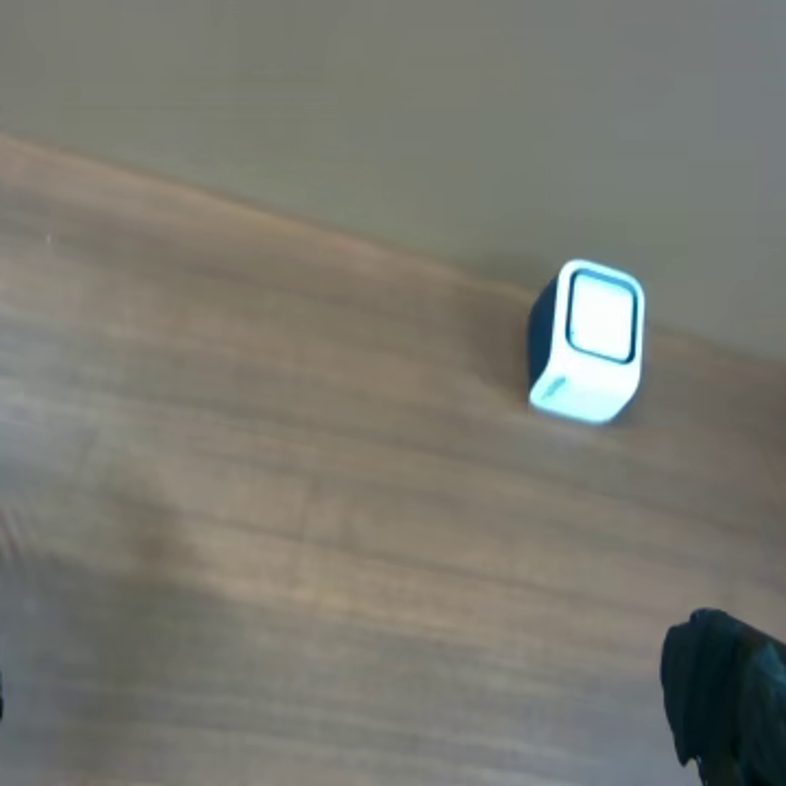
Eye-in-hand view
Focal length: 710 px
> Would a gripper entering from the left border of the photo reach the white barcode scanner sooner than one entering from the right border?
No
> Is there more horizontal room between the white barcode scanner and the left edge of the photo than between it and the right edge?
Yes
